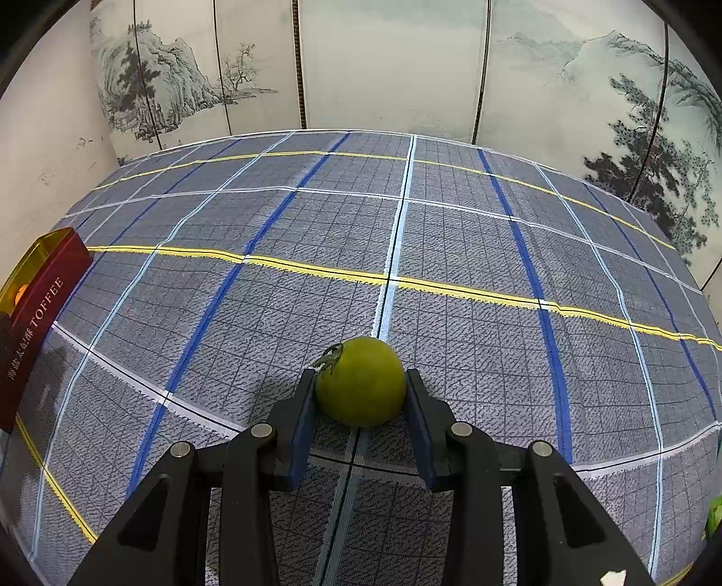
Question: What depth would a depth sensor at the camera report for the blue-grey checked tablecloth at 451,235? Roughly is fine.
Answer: about 203 mm

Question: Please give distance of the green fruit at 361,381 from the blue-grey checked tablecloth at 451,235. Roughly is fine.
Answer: about 152 mm

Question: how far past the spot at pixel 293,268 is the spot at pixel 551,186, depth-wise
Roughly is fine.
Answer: about 114 mm

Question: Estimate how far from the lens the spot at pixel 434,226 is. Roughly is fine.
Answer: about 210 mm

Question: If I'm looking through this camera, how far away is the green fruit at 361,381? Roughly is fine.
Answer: about 97 mm

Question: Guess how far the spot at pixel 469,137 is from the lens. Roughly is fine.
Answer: about 614 mm

